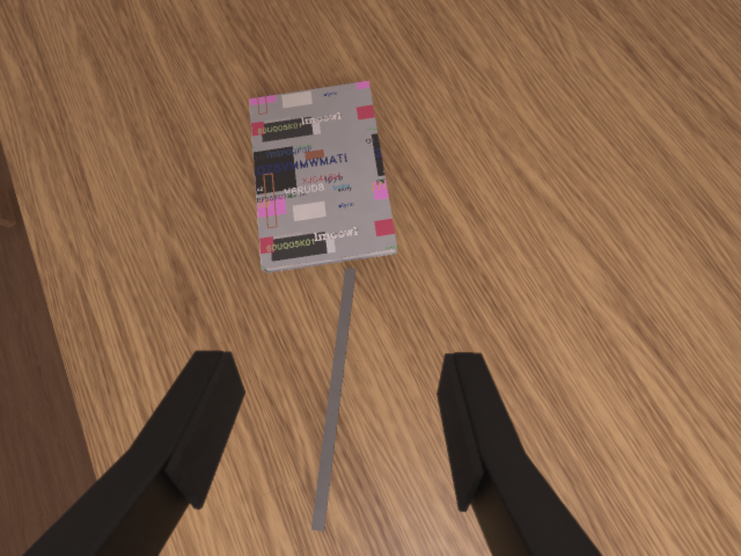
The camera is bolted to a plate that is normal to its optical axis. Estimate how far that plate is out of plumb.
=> 77°
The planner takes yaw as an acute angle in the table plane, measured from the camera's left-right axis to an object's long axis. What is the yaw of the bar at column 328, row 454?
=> 84°
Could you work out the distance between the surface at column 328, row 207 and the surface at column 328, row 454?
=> 26.3 cm
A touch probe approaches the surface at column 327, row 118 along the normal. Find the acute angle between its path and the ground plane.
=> 90°
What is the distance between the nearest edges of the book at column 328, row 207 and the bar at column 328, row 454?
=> 0.9 cm
